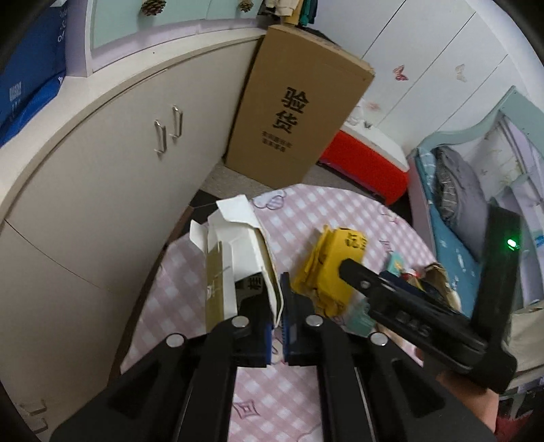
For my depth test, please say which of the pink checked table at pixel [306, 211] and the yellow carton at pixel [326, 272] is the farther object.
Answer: the pink checked table
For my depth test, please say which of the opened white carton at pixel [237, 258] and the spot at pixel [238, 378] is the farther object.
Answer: the spot at pixel [238, 378]
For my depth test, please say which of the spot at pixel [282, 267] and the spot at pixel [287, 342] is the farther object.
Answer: the spot at pixel [282, 267]
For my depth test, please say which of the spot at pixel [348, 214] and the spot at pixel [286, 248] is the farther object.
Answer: the spot at pixel [348, 214]
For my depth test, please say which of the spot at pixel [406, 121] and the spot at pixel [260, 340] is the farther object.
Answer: the spot at pixel [406, 121]
